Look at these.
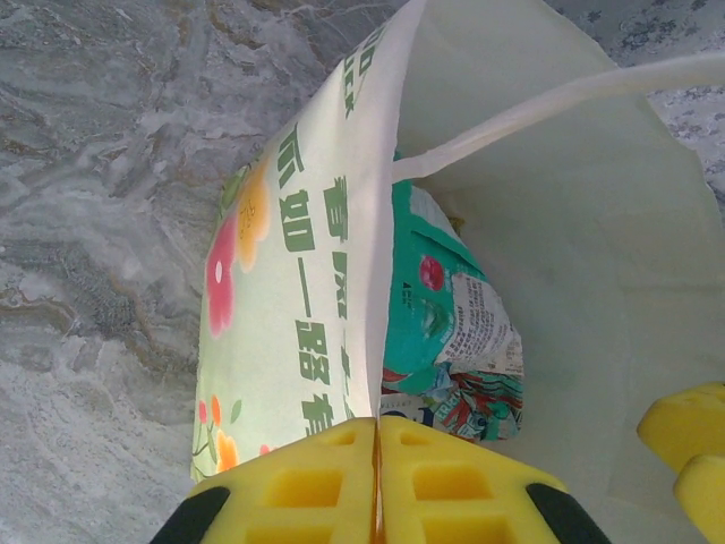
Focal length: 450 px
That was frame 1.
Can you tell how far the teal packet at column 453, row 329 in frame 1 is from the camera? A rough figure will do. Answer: I'd say 157 mm.
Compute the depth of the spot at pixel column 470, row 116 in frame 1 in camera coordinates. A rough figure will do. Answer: It's roughly 192 mm from the lens.
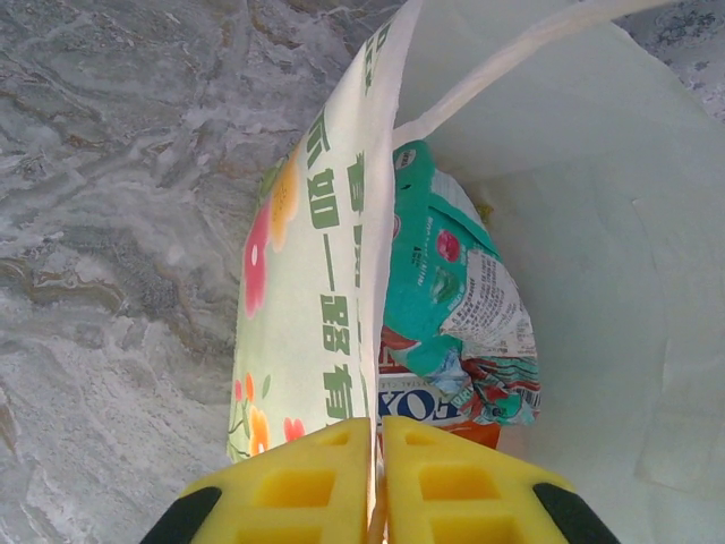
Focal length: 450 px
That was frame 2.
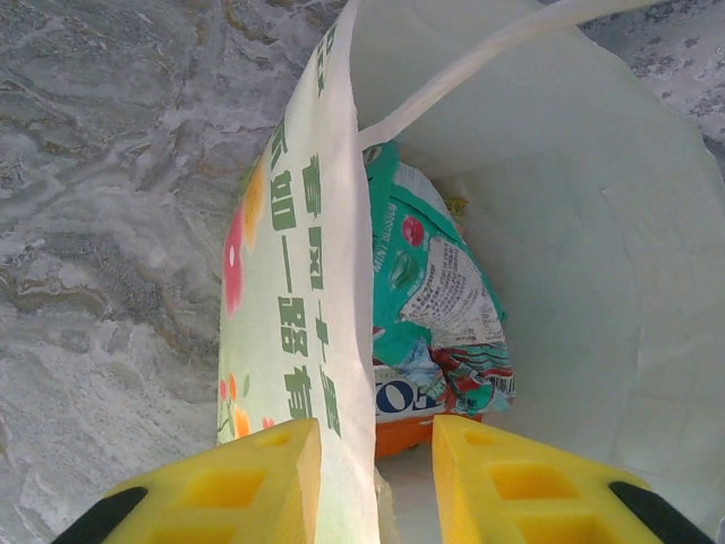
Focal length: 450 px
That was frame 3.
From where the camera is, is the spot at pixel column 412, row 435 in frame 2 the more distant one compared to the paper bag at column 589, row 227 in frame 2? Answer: Nope.
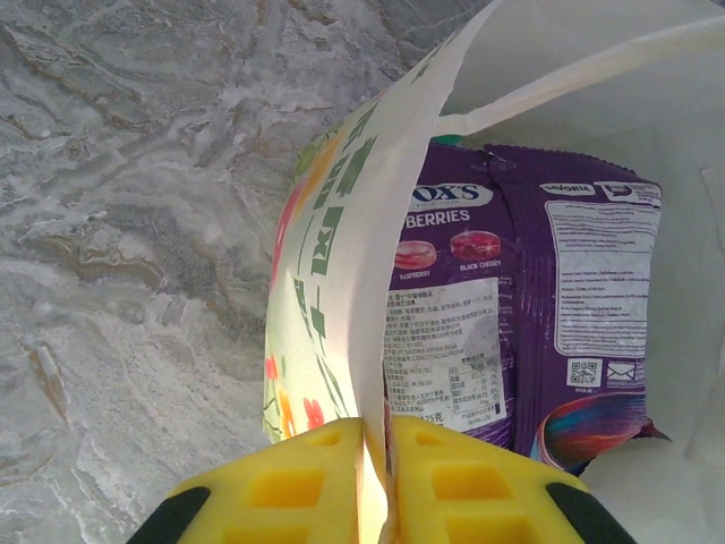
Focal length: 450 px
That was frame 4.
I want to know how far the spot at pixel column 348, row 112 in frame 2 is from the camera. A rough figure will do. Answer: The spot at pixel column 348, row 112 in frame 2 sits about 109 mm away.
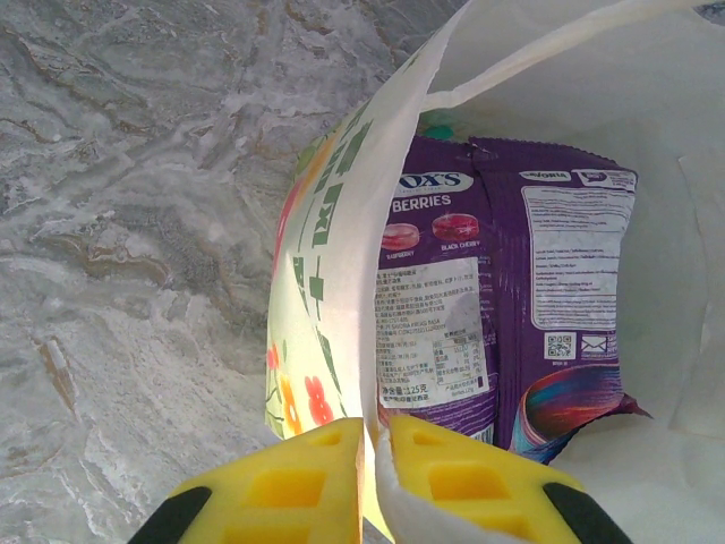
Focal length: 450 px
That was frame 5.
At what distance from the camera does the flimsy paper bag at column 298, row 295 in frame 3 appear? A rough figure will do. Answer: Looks like 139 mm.
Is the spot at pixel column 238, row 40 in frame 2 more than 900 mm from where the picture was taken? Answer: Nope.
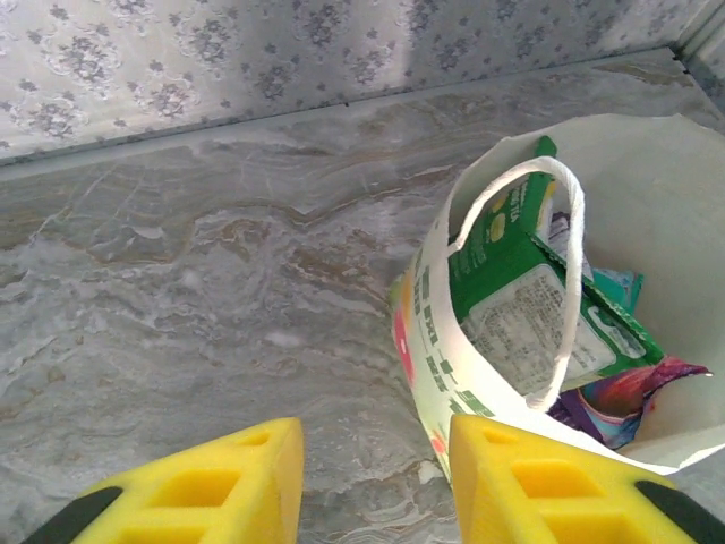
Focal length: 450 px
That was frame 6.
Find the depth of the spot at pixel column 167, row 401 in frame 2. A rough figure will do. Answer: It's about 304 mm away.
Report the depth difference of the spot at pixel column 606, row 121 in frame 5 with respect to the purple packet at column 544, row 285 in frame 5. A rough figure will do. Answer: The gap is 41 mm.
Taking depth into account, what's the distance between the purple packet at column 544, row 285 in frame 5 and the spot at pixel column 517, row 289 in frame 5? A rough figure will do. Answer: Roughly 11 mm.
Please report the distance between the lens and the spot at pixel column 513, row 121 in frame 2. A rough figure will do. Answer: 212 mm.
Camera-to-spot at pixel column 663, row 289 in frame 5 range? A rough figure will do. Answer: 230 mm.
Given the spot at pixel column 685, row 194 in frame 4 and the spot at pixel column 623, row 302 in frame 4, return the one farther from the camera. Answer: The spot at pixel column 685, row 194 in frame 4 is further away.
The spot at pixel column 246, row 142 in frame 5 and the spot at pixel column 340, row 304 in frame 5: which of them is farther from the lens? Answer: The spot at pixel column 246, row 142 in frame 5, by depth.
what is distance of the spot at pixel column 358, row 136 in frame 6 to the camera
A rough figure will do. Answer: The depth is 536 mm.
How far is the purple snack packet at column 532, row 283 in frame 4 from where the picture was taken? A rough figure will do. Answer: Somewhere near 167 mm.
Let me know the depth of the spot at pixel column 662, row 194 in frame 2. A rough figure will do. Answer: The spot at pixel column 662, row 194 in frame 2 sits about 201 mm away.
